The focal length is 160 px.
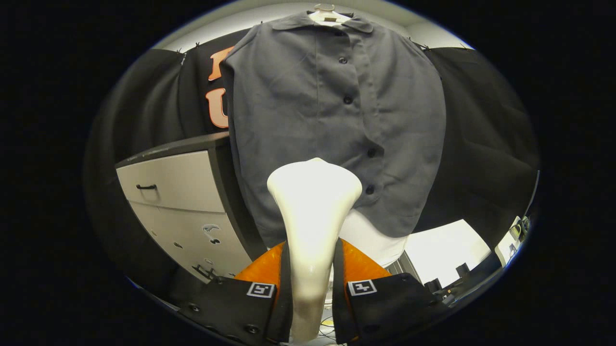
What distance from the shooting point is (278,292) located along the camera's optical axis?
0.064 metres

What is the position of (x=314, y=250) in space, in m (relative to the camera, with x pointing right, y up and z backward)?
(0.002, -0.066, -0.115)

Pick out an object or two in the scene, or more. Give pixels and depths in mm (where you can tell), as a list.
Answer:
- hanger (325,12)
- grey buttoned shirt (332,125): 245 mm
- white plastic garment steamer (312,216): 134 mm

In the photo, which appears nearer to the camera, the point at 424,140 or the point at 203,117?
the point at 424,140

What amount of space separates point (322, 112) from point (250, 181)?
184 millimetres

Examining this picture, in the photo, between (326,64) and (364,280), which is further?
(326,64)

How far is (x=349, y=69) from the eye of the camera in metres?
0.204

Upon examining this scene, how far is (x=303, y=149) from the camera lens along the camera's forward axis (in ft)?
0.848

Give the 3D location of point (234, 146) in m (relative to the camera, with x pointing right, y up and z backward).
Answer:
(-0.139, 0.068, -0.252)

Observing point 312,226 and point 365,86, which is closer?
point 312,226

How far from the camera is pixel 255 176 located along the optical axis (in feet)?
0.865

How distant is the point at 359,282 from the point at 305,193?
3.93 inches

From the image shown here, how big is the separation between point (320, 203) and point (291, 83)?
9.00 inches

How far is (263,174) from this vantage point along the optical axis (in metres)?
0.264

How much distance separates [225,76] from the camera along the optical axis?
0.187 m

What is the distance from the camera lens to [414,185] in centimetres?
27.6

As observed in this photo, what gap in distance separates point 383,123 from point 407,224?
0.267 metres

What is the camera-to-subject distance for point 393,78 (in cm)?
21.0
